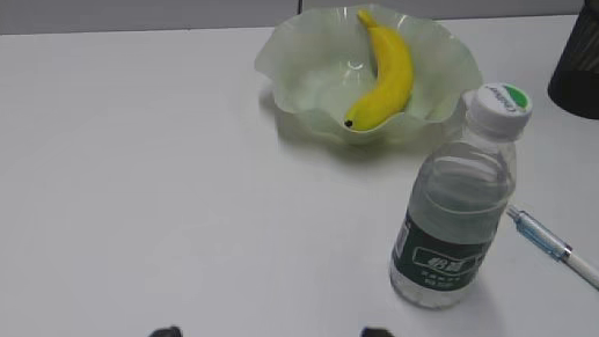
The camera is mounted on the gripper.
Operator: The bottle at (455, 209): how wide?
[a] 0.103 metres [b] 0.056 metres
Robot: b
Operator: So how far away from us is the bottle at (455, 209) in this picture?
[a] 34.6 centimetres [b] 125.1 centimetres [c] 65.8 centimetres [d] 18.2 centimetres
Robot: a
